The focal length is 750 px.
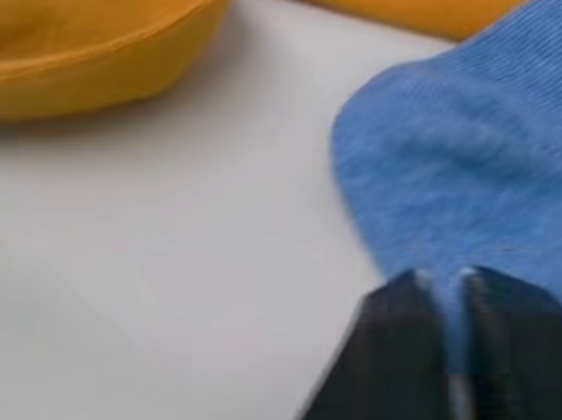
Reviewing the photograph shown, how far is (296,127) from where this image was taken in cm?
12.8

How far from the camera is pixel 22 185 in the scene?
0.393 ft

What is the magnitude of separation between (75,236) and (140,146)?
19mm

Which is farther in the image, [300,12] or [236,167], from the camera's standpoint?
[300,12]

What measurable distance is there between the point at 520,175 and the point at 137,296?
0.200 ft

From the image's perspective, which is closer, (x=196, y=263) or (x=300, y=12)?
(x=196, y=263)

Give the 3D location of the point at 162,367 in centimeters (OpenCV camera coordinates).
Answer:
(-1.5, 2.1, 10.2)

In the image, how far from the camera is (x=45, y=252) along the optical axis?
113 millimetres

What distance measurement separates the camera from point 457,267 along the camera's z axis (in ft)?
0.368

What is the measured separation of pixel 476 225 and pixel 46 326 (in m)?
0.064

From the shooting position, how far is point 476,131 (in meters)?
0.117

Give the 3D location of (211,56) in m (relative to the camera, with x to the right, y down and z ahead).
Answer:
(-0.012, -0.028, 0.138)

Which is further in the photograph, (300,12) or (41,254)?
(300,12)

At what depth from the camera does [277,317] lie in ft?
0.347

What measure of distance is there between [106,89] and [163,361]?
4.5 centimetres

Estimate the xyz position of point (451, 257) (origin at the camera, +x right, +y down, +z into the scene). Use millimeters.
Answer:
(26, 7, 113)

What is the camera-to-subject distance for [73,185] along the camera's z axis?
0.393 feet

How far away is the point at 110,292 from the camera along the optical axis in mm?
109

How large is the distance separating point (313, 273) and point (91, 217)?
0.034 m

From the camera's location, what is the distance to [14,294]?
4.28 inches

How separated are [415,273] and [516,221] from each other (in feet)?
0.081
